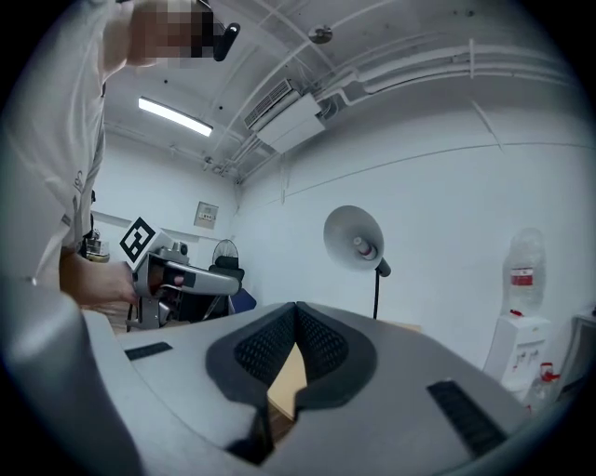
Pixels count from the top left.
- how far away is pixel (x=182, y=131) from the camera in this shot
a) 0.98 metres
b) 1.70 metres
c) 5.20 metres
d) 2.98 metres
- b
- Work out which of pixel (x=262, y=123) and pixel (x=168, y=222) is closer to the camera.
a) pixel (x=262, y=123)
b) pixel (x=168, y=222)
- a
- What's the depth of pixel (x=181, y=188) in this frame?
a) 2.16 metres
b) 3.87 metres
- a
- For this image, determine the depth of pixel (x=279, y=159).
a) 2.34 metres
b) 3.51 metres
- a
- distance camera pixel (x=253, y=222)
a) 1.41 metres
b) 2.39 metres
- b
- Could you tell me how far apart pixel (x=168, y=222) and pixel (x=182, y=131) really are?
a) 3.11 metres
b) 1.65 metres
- b
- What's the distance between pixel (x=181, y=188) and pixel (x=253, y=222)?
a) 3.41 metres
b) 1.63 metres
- b
